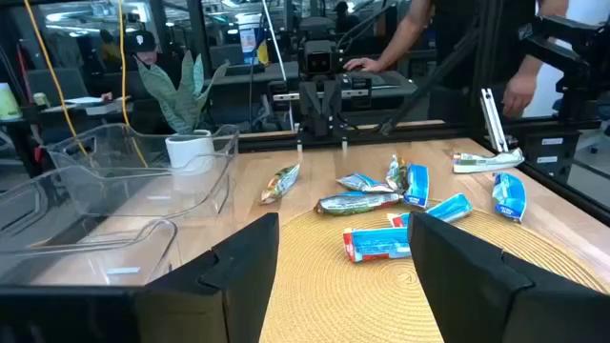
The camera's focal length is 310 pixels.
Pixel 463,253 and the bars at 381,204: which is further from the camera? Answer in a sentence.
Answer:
Of pixel 463,253 and the bars at 381,204, the camera is farther from the bars at 381,204.
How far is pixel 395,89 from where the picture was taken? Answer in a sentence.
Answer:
The distance between the lens and pixel 395,89 is 1050 mm.
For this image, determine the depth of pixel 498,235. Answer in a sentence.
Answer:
Seen from the camera, pixel 498,235 lies at a depth of 384 mm.
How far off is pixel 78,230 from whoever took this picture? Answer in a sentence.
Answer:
Judging by eye, pixel 78,230 is 451 mm from the camera.
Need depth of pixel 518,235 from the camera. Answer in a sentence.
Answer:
Pixel 518,235 lies at roughly 382 mm from the camera.
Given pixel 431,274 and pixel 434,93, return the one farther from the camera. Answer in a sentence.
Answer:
Of the two, pixel 431,274 and pixel 434,93, the farther is pixel 434,93.
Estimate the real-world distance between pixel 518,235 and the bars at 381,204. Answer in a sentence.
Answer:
The vector from pixel 518,235 to the bars at 381,204 has a length of 173 mm.
